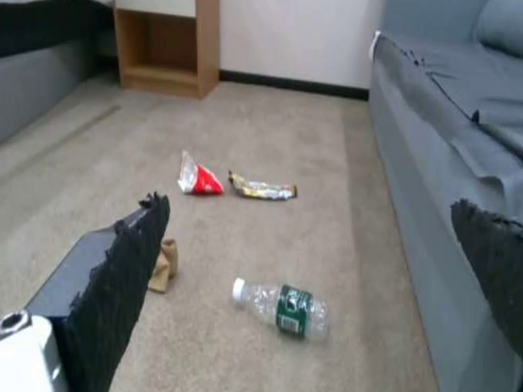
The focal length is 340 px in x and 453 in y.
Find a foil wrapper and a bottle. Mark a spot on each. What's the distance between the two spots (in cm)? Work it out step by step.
Foil wrapper: at (245, 188), depth ≈ 95.1 cm
Bottle: at (286, 306), depth ≈ 57.8 cm
Difference across the image ≈ 20.2 cm
Depth difference = 95.1 - 57.8 = 37.3 cm
Total distance = sqrt(difference across the image^2 + depth difference^2) = sqrt(20.2^2 + 37.3^2) = 42.4 cm
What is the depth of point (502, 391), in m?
0.440
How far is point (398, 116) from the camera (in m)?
0.896
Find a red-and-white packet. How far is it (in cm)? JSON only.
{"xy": [197, 179], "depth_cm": 92.1}
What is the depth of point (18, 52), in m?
1.117
